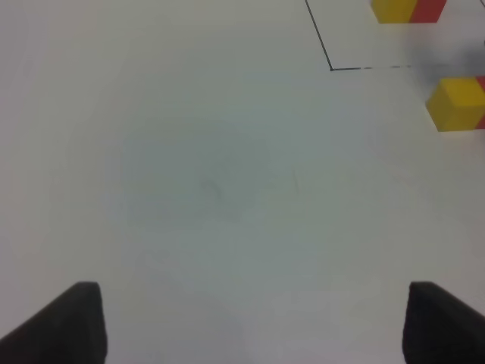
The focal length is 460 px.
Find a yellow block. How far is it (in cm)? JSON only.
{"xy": [455, 102], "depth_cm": 46.1}
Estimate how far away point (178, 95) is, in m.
0.506
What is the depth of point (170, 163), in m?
0.452
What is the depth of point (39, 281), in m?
0.380
